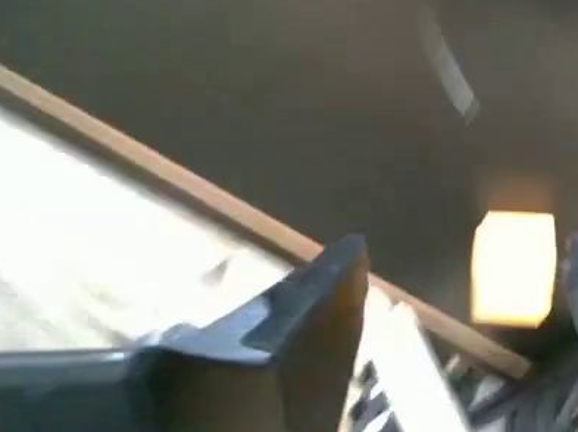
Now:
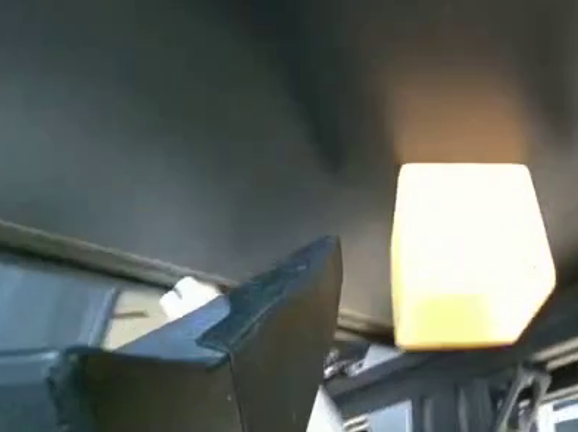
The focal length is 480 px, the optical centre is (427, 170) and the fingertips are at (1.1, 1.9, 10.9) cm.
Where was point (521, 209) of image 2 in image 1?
[545, 241]
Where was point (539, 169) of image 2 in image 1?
[558, 217]
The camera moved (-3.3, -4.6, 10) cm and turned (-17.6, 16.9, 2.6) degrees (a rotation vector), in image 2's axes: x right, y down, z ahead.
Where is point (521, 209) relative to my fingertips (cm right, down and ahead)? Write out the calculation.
In image 1: (545, 241)
Lens distortion: small
Corrected for the turn = (545, 241) rotated by (17.6, -16.9, -2.6) degrees = (400, 89)
Parallax in x = 400 - 521 = -121 px
Pixels from centre = 400 - 427 = -27 px
Depth = (focal length * move right - pixels from centre * move ahead) / parallax = (480 * (-3.3) - (-27) * 10) / (-121) = (-1584 - (-270)) / (-121) = -1314 / (-121) = 10.9 cm
Right of the camera = (x - centre x) * depth / focal length = (521 - 427) * 10.9 / 480 = 2.1 cm
Down from the camera = (y - centre y) * depth / focal length = (209 - 170) * 10.9 / 480 = 0.9 cm
From the fingertips = (right, down, depth) - fingertips = (2.1, 0.9, 10.9) - (1.1, 1.9, 10.9) = (1.0, -1.0, 0.0) cm
Between the fingers? yes
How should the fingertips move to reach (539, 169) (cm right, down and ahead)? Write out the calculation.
In image 1: (558, 217)
Lens distortion: small
Corrected for the turn = (558, 217) rotated by (17.6, -16.9, -2.6) degrees = (412, 65)
Parallax in x = 412 - 539 = -127 px
Pixels from centre = 412 - 427 = -15 px
Depth = (focal length * move right - pixels from centre * move ahead) / parallax = (480 * (-3.3) - (-15) * 10) / (-127) = (-1584 - (-150)) / (-127) = -1434 / (-127) = 11.3 cm
Right of the camera = (x - centre x) * depth / focal length = (539 - 427) * 11.3 / 480 = 2.6 cm
Down from the camera = (y - centre y) * depth / focal length = (169 - 170) * 11.3 / 480 = 0.0 cm
From the fingertips = (right, down, depth) - fingertips = (2.6, 0.0, 11.3) - (1.1, 1.9, 10.9) = (1.5, -1.9, 0.4) cm
Between the fingers? maybe
